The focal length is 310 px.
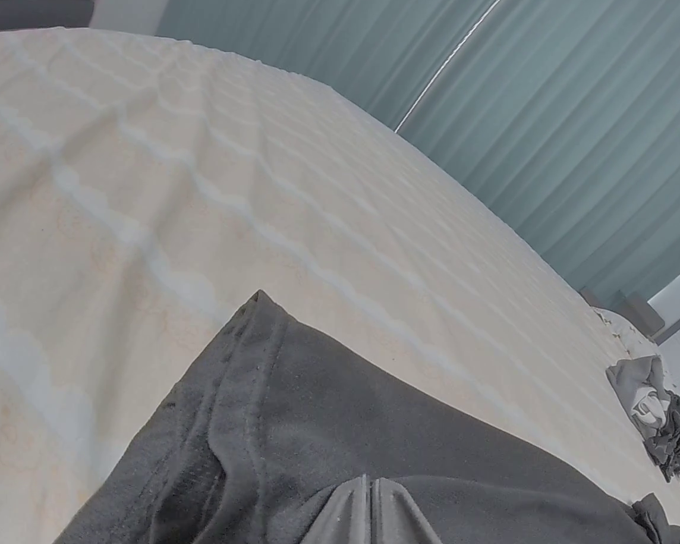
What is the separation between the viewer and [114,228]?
5.44 inches

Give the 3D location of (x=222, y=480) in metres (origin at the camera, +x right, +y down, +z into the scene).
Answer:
(-0.036, 0.058, 0.073)

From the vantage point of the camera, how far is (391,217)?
357mm

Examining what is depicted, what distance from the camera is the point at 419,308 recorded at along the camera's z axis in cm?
23.6

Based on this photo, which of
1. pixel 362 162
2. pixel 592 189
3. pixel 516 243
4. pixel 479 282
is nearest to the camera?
pixel 479 282

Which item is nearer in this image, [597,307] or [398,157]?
[398,157]

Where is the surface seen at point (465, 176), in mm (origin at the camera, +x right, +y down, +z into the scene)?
(604, -487, 1440)

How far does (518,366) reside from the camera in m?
0.264

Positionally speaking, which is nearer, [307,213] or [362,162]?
[307,213]

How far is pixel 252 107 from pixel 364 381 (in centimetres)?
40.4

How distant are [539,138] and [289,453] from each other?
1669 mm

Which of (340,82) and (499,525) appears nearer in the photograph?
(499,525)

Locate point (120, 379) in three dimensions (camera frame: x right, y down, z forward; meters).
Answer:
(-0.077, 0.034, 0.091)

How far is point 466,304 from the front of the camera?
0.297 metres

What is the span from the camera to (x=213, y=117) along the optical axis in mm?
303

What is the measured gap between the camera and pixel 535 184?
1.349 meters

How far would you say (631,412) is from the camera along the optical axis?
0.404 metres

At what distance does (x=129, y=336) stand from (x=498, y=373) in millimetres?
259

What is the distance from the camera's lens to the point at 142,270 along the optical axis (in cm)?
13.0

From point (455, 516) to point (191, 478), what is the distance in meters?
0.106

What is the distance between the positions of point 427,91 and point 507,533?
5.256ft

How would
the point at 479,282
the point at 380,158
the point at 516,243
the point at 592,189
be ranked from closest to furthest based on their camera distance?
the point at 479,282 → the point at 380,158 → the point at 516,243 → the point at 592,189

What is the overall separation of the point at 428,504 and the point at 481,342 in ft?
0.610
